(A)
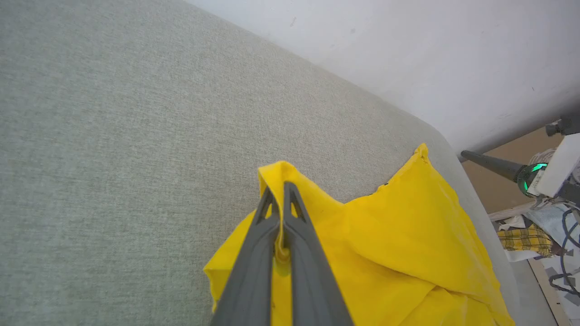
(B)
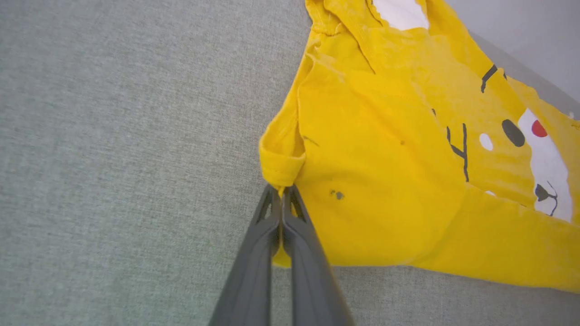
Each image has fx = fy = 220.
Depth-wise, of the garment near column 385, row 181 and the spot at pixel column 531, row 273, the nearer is the garment near column 385, row 181.
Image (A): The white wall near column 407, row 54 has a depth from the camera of 545 mm.
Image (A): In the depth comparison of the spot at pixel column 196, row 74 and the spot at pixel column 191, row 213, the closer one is the spot at pixel column 191, row 213.
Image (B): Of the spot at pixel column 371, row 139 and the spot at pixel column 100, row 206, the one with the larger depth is the spot at pixel column 371, row 139.
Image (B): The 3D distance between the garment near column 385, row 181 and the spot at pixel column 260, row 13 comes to 156 mm.
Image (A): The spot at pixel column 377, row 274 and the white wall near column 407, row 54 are 545 mm apart.
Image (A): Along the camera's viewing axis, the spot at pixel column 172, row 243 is 139 mm out.
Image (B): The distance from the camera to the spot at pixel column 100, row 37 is 129 mm.
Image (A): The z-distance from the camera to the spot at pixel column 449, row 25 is 482 mm.
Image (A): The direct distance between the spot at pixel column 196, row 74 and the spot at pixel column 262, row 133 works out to 86 mm.
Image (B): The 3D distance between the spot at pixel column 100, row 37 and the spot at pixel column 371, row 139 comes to 180 mm.
